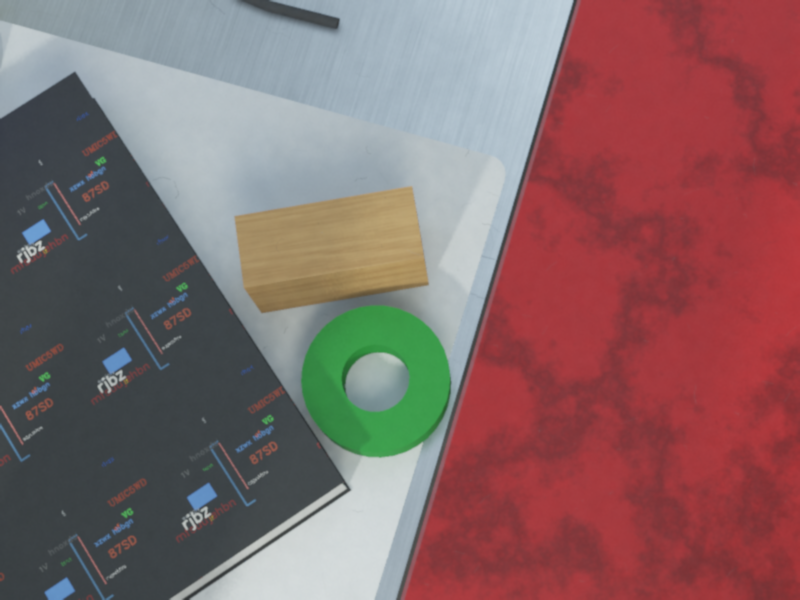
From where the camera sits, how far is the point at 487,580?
1347mm

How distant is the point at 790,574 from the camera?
133.0 cm

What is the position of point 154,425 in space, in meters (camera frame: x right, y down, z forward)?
(-0.113, 0.058, 0.660)

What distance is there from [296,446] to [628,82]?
89.4cm

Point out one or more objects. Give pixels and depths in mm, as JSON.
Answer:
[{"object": "block", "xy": [331, 250], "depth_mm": 658}]

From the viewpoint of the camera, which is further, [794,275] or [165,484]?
[794,275]

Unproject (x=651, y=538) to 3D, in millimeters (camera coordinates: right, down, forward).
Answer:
(235, 223, 1346)

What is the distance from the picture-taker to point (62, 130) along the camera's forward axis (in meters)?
0.697

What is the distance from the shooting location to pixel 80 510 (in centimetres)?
65.3

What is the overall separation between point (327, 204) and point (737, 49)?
0.901 meters

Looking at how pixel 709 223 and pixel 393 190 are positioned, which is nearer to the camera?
pixel 393 190

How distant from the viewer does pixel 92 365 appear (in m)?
0.669

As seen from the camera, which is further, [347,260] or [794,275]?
[794,275]

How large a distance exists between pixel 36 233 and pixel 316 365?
0.486ft

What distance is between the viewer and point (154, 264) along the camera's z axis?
67.8 cm

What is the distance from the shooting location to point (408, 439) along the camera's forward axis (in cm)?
66.8

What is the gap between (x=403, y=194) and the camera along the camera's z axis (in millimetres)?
662

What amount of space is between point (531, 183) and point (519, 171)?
72.5cm
